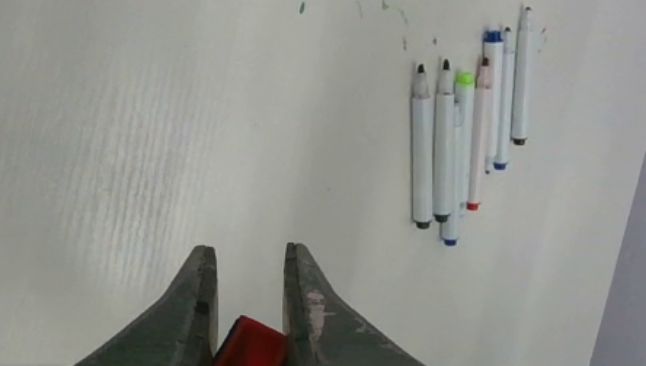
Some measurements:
point x=3, y=10 or point x=540, y=2 nearer camera = point x=3, y=10
point x=476, y=365 camera range = 45 cm
sensor-to-point x=531, y=227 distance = 47 cm
camera range to point x=245, y=84 = 23 cm
point x=499, y=333/point x=74, y=281 farther from lens = point x=499, y=333
